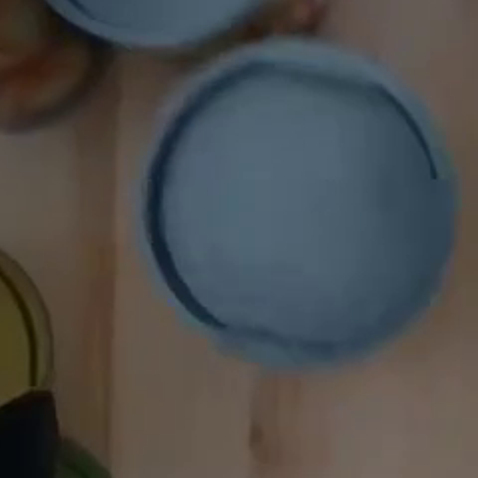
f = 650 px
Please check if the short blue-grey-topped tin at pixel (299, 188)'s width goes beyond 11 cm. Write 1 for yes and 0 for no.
0
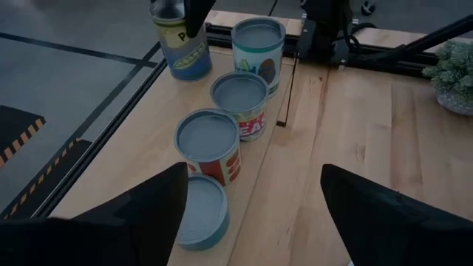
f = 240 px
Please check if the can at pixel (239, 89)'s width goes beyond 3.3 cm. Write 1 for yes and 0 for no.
1
